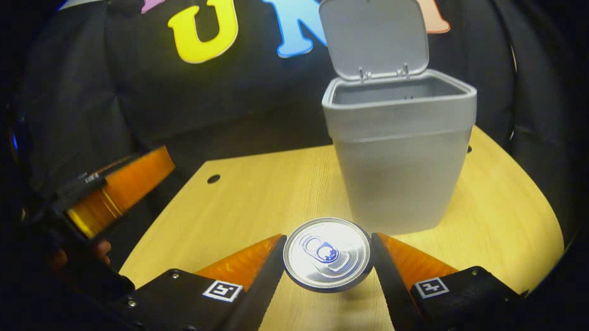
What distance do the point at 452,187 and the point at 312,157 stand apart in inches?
16.89

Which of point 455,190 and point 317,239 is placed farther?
point 455,190

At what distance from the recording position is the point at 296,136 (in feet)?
2.28

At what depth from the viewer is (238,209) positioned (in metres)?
0.50

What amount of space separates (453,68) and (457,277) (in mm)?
755

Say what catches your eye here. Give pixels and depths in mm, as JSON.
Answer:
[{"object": "silver aluminium pop can", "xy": [327, 254], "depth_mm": 125}, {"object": "bin", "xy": [399, 172], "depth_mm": 224}]

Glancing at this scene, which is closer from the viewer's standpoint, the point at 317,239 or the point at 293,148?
the point at 317,239

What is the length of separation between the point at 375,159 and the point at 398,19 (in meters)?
0.29

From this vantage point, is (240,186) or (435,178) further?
(240,186)

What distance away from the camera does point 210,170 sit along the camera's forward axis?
0.72m

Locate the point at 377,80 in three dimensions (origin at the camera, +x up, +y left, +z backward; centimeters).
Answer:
(17.7, -14.7, -31.1)

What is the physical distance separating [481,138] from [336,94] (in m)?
0.56

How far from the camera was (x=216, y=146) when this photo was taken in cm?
75.4

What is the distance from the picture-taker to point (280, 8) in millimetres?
427

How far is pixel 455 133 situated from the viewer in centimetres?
16.7

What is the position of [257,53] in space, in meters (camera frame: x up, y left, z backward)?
(0.387, 0.132, -0.524)

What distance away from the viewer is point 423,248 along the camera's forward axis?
266 mm

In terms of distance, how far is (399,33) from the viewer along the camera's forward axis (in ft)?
0.79
